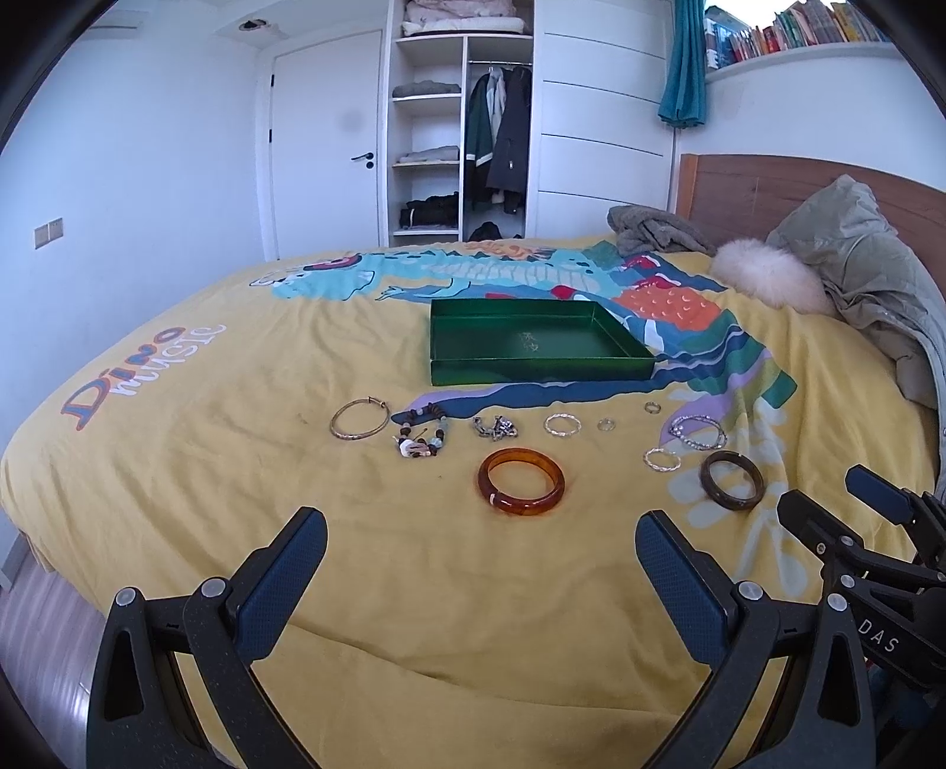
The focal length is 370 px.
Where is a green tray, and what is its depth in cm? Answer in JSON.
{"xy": [535, 369], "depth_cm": 44.3}
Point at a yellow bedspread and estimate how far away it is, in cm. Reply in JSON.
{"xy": [236, 449], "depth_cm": 32.3}
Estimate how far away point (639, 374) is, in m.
0.46
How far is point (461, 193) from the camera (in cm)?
160.7
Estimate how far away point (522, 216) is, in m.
1.88
